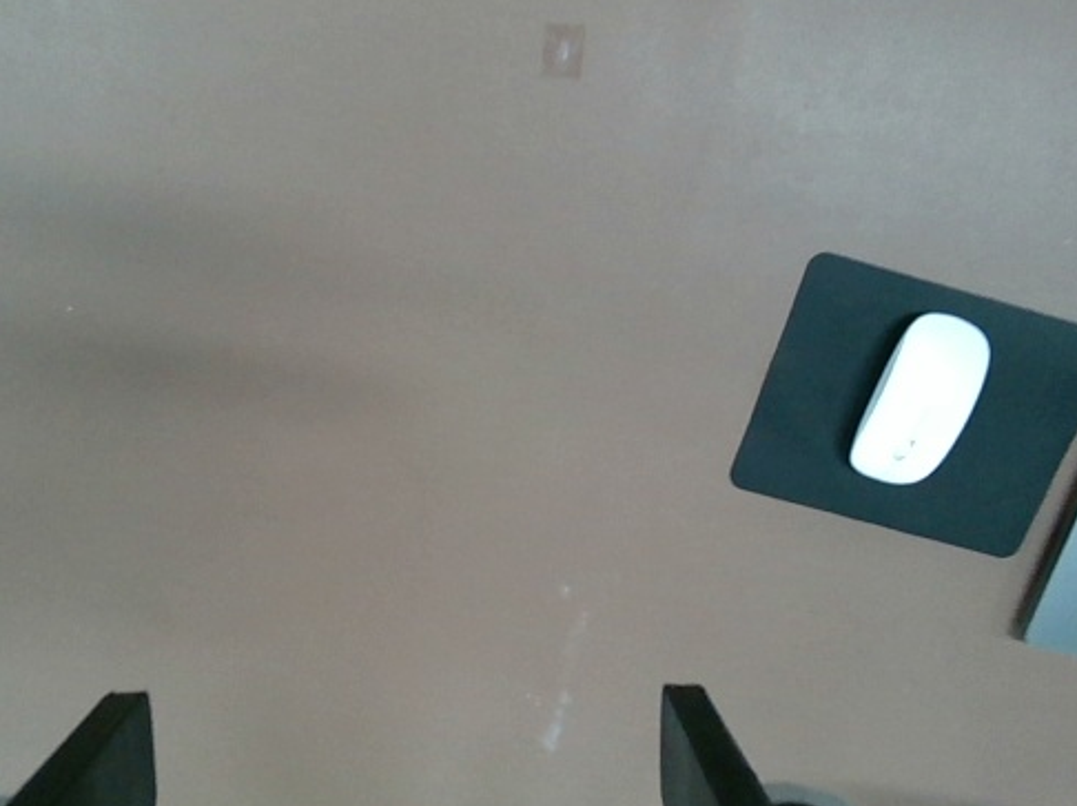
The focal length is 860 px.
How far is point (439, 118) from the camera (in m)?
0.51
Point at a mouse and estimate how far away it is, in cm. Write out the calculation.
Position in the image: (934, 375)
Opposite edges: (882, 482), (964, 319)
Size in the image = √((964 − 882)² + (482 − 319)²) = 182 px
Real size ≈ 11.2 cm
Depth = focal length × real size / size in the image = 860 × 11.2 / 182 = 52.9 cm
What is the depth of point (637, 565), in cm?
58.5
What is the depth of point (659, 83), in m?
0.50
